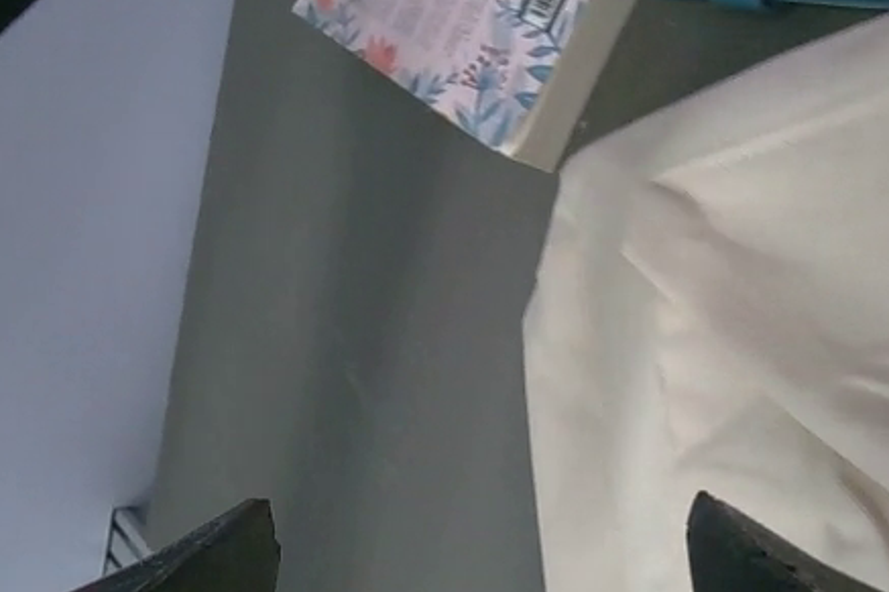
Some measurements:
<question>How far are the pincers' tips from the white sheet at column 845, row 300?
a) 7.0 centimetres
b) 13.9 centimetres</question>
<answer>b</answer>
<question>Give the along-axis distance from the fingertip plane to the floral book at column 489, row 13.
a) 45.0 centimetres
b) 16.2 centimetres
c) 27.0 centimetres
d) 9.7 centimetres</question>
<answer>c</answer>
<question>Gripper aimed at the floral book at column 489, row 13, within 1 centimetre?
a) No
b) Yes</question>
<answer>a</answer>
